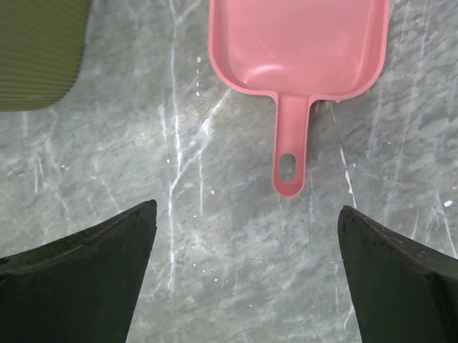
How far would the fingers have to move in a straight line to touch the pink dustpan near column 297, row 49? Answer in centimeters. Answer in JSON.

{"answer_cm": 17.4}

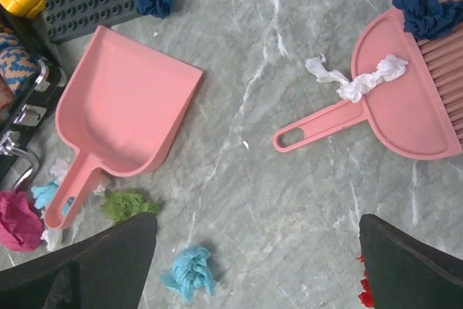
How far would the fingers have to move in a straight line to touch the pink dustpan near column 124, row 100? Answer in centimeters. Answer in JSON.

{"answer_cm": 28.3}

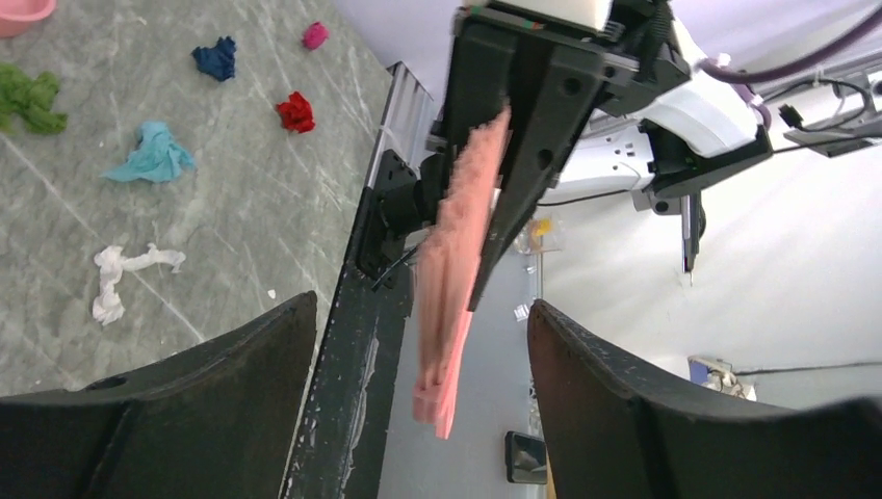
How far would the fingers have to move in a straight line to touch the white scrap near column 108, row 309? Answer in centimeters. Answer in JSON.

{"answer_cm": 27.8}

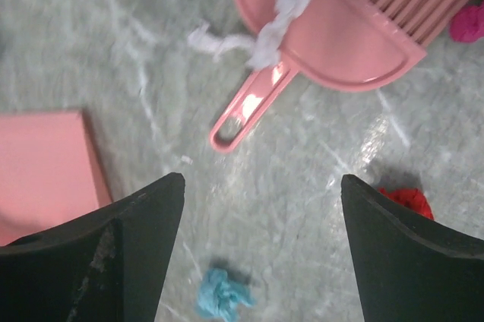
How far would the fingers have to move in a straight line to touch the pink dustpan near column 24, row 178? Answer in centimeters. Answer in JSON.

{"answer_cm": 24.0}

